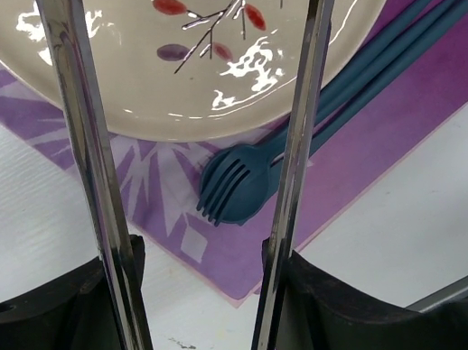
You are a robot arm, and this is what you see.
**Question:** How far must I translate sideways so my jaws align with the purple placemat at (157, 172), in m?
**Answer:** 0.026 to the left

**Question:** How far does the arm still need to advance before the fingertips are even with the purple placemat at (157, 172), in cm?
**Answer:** 5.0

